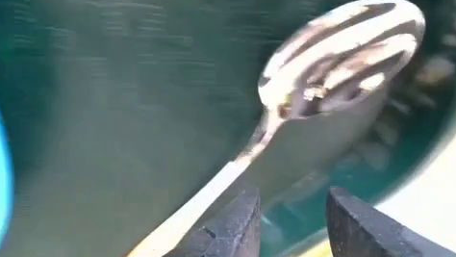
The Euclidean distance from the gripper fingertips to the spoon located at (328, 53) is 5.0 cm.
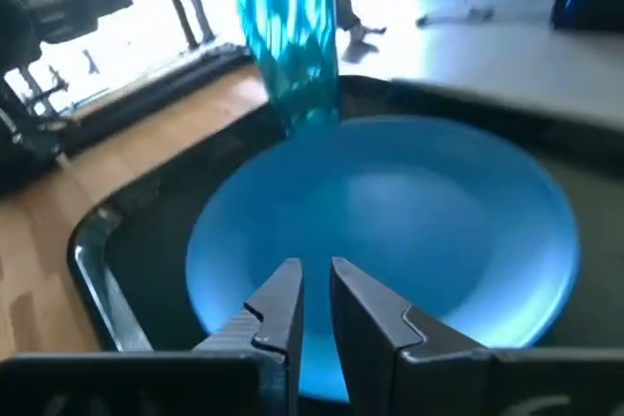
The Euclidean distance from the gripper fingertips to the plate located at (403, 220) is 17.7 cm.
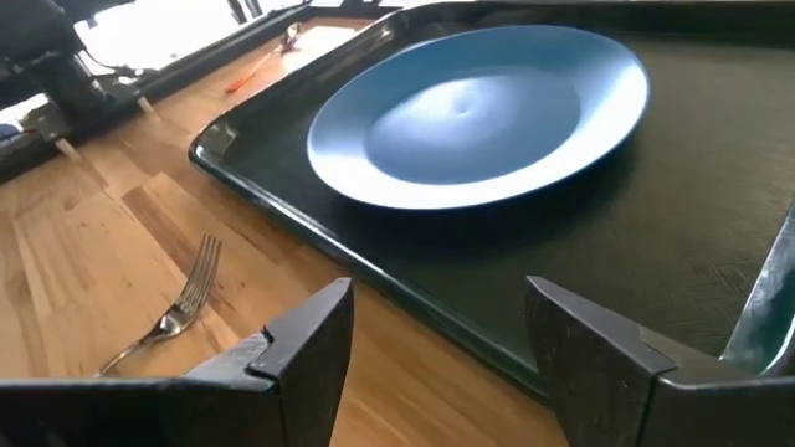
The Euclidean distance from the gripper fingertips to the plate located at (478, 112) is 24.1 cm.
